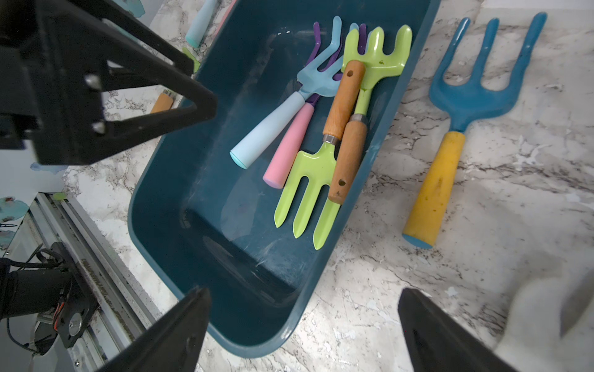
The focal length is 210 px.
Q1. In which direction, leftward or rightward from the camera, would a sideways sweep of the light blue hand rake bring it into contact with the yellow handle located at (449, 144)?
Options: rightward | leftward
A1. rightward

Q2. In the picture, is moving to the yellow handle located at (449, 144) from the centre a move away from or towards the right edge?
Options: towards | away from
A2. towards

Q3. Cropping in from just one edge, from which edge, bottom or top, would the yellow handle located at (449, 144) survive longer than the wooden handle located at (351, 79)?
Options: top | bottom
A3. top

